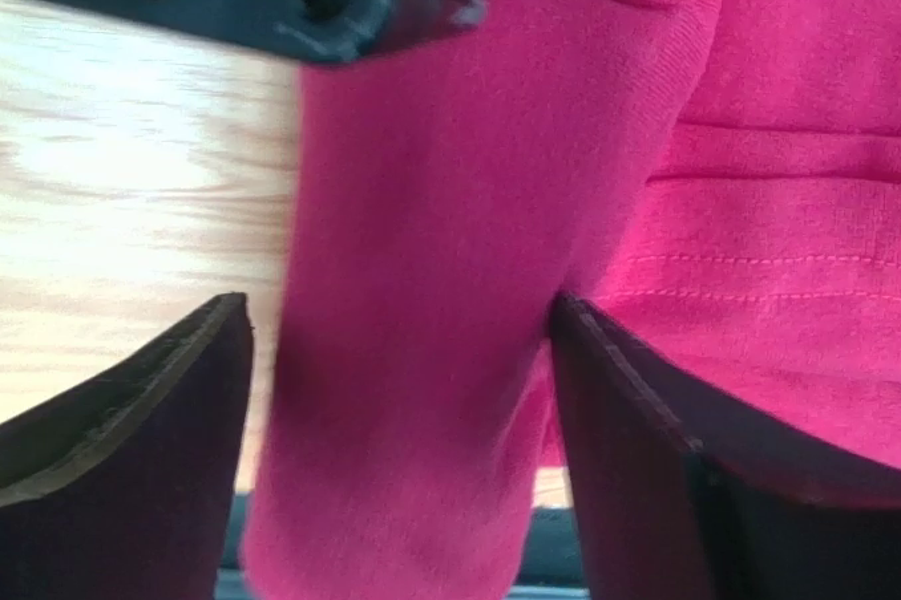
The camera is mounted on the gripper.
The pink cloth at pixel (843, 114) on the left side of the tool?
No.

Suppose you drive the end effector forward by 5 centimeters. Would you still come up short of the pink cloth?
No.

